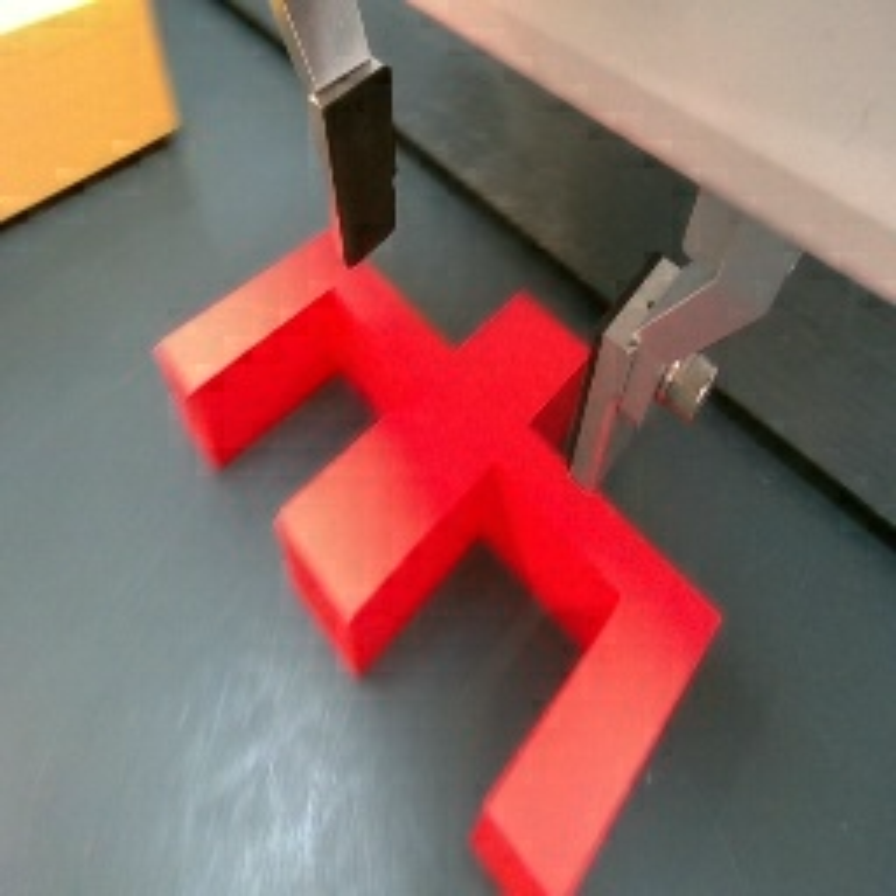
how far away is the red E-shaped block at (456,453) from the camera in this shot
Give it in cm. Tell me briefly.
Roughly 15.4 cm from the viewpoint.
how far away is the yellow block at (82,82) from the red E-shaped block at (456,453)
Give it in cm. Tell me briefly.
About 21.0 cm, straight-line.
